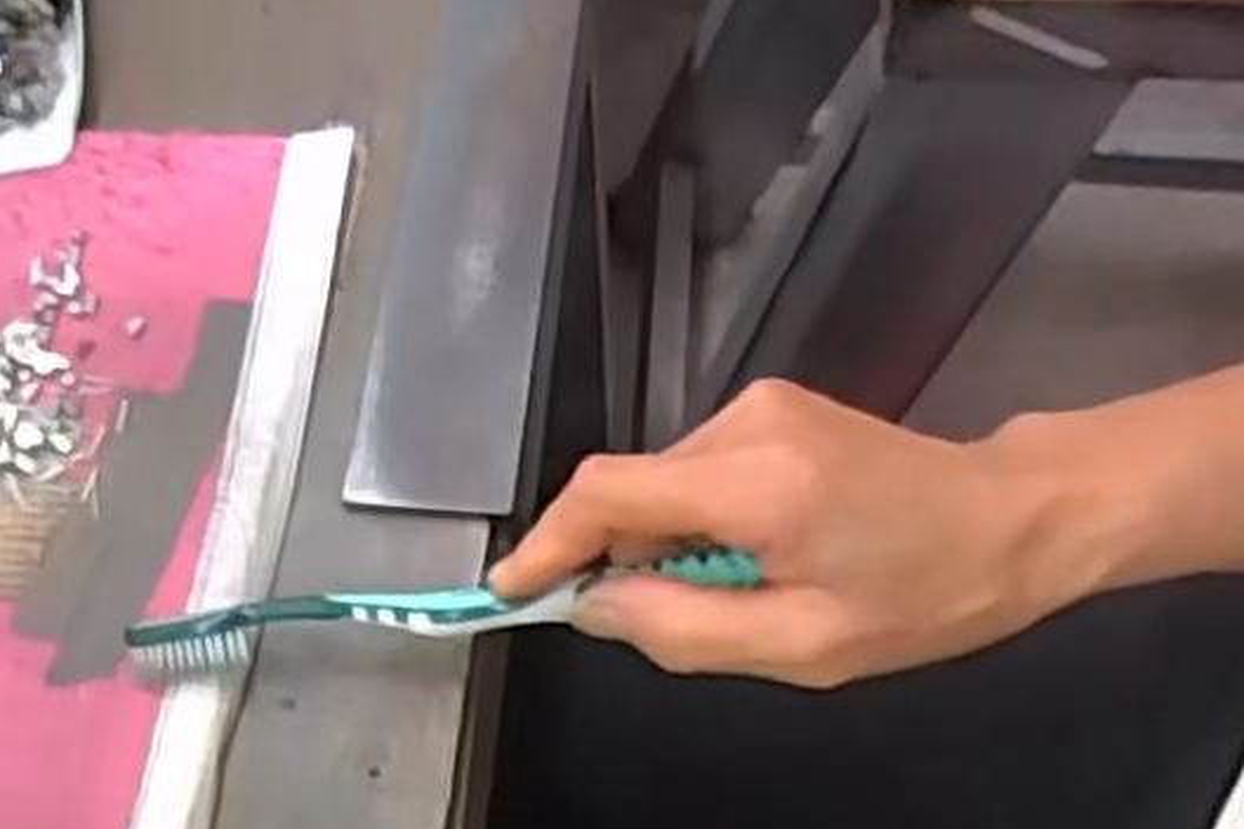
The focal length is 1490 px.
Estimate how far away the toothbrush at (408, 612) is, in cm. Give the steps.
Edge pixels: (125, 644), (763, 571)
Actual size across the view ≈ 16.7 cm
Size in the image = √((763 - 125)² + (644 - 571)²) = 642 px
Distance from the camera = focal length × actual size / size in the image = 1490 × 16.7 / 642 = 38.8 cm
